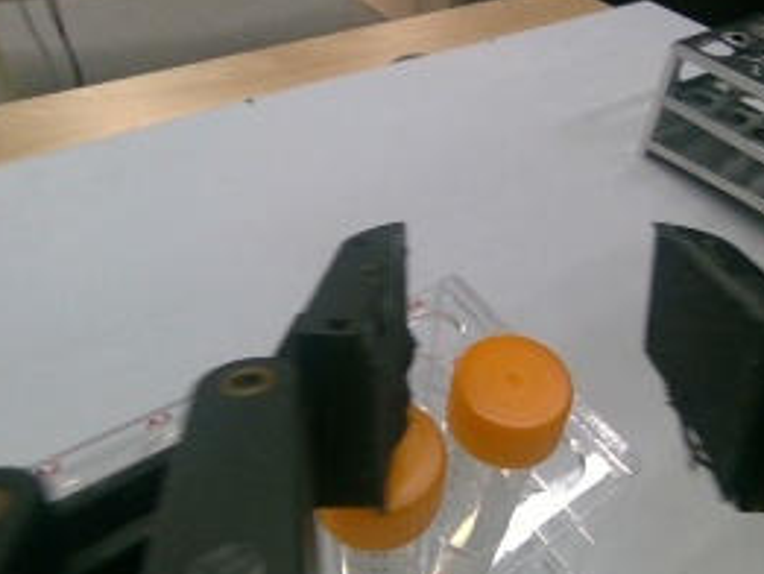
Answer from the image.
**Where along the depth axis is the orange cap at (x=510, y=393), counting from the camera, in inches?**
I'd say 4.1 inches.

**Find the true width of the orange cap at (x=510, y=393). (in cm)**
roughly 1.9 centimetres

